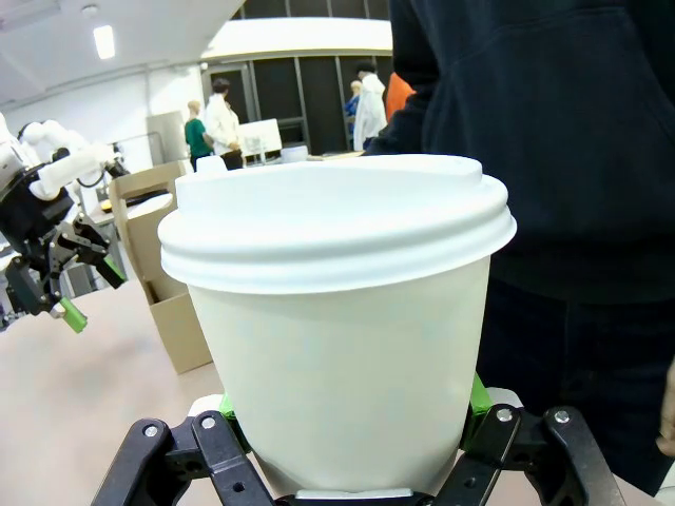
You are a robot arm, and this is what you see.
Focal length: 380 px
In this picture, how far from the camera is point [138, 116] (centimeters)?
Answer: About 518.1 cm from the camera.
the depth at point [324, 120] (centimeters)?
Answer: Its depth is about 643.7 cm.
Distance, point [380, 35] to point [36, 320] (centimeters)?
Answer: I'd say 733.0 cm.
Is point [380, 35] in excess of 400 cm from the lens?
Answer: Yes.
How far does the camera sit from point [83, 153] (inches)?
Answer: Roughly 12.6 in from the viewpoint.
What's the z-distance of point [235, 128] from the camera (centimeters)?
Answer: Depth: 393.0 cm.
